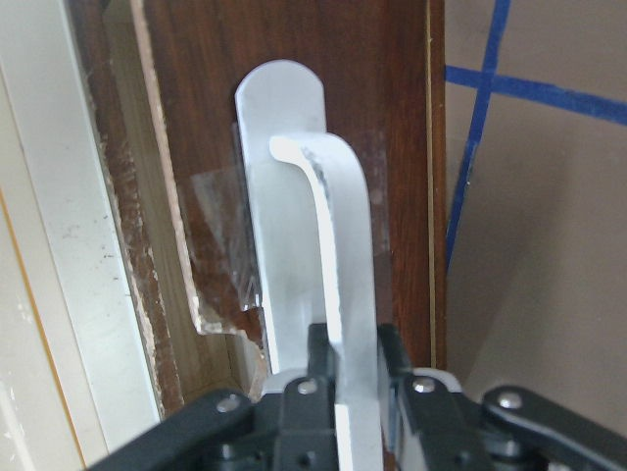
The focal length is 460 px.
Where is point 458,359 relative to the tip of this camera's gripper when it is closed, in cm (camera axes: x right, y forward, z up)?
(9.1, 18.3, -5.5)

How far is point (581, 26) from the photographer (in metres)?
0.213

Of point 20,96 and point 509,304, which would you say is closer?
point 20,96

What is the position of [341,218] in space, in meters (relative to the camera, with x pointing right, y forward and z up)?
(0.006, 0.125, 0.004)

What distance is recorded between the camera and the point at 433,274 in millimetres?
320

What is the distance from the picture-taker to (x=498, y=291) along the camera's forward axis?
0.967 ft

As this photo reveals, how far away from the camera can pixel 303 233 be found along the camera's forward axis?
0.150m

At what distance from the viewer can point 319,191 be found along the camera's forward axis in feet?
0.408

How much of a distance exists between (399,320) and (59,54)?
243 mm

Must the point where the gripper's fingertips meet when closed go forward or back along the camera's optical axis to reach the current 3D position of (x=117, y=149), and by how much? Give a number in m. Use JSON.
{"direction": "forward", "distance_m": 0.036}

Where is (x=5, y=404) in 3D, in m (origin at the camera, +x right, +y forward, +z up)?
(-0.139, 0.201, -0.075)

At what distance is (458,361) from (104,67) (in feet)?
0.970

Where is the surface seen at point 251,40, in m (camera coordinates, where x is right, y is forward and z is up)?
(-0.022, 0.141, 0.060)

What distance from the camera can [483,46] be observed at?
0.259m

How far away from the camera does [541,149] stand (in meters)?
0.246

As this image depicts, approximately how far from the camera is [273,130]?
0.462 feet

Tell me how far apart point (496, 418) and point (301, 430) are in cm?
4.6

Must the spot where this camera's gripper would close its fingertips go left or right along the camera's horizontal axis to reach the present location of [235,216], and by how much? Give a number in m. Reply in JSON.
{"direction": "left", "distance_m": 0.039}

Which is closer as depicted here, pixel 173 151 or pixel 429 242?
pixel 173 151

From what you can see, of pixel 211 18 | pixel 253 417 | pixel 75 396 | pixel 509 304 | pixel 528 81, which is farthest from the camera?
pixel 509 304

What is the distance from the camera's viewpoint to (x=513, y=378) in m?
0.302

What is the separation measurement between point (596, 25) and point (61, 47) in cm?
23.1

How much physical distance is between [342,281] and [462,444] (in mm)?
57

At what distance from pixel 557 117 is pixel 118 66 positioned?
21.0 centimetres

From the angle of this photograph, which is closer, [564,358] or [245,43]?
[245,43]

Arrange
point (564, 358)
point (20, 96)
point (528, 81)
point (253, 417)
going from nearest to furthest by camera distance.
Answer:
point (253, 417)
point (20, 96)
point (528, 81)
point (564, 358)

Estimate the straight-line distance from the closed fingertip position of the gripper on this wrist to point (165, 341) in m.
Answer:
0.110
